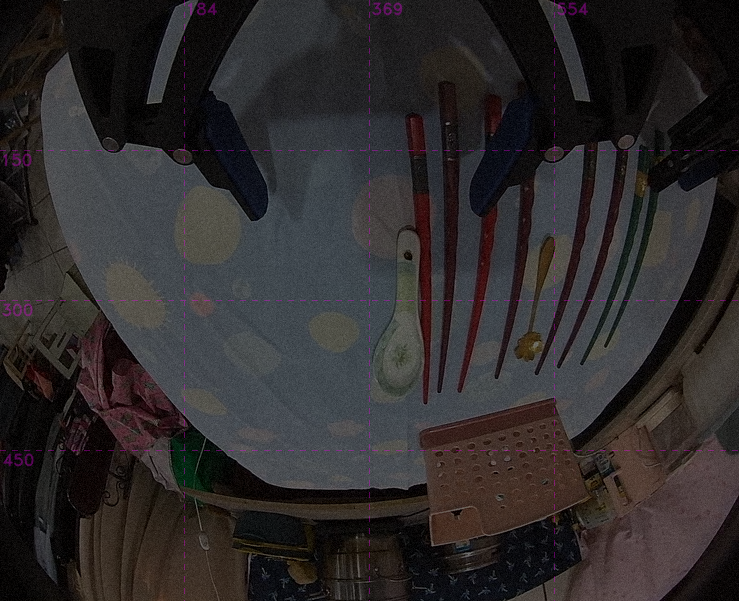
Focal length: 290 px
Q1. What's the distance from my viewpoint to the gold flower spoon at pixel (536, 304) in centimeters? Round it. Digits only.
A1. 19

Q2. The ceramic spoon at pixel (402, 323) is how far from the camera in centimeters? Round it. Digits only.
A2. 19

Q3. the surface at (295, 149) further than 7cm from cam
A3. yep

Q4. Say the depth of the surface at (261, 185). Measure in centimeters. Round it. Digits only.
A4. 11

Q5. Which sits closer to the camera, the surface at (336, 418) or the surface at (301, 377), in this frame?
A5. surface at (301, 377)

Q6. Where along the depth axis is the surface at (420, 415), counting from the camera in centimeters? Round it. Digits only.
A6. 28

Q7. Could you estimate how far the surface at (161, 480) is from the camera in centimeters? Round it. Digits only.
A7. 70

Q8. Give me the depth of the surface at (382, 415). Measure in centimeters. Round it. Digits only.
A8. 27

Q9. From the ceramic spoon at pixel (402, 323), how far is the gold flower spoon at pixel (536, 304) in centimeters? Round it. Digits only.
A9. 11

